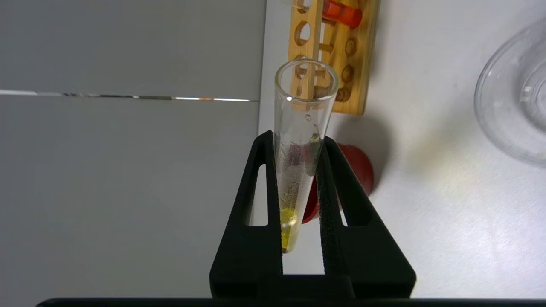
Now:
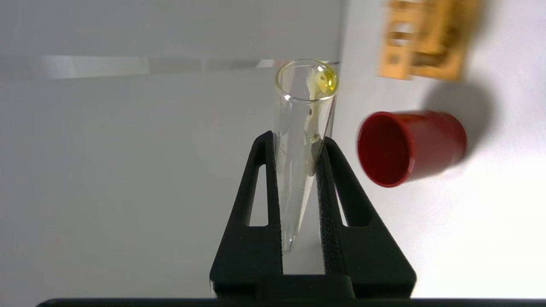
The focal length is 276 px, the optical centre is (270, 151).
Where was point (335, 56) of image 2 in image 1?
[257, 95]
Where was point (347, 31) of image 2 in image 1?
[264, 71]
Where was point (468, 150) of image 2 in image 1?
[376, 180]
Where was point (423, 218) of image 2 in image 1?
hidden
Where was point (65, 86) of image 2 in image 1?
out of view
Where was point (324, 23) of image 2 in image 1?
[241, 63]
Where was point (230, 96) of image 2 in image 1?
[139, 135]
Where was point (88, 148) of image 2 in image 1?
out of view
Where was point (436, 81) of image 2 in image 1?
[342, 115]
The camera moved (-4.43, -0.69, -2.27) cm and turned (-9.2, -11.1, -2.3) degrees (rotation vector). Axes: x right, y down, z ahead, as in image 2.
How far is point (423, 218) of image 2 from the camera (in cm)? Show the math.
Same point in image 1: hidden, so can't triangulate
Depth: about 35.9 cm
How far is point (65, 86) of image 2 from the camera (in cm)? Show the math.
Same point in image 1: out of view, so can't triangulate
Depth: about 35.7 cm
